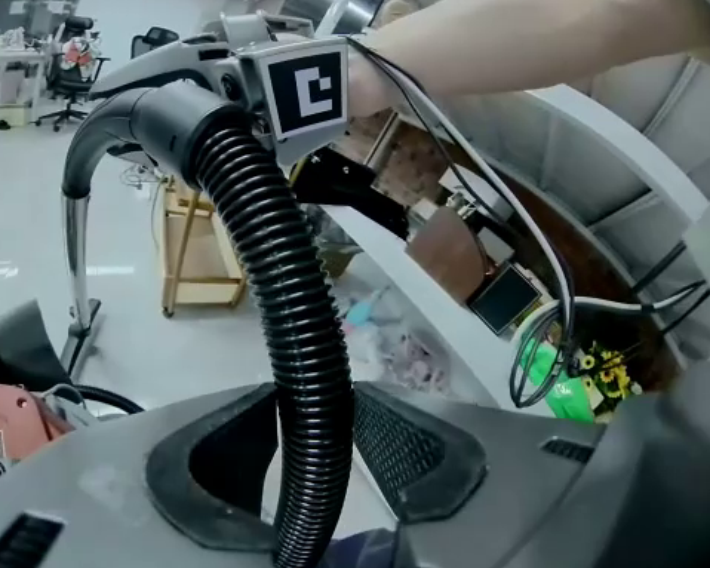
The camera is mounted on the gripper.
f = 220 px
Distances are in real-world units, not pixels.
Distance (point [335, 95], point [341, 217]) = 419 mm
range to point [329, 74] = 98 mm
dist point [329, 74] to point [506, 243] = 716 mm
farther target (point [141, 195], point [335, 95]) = point [141, 195]
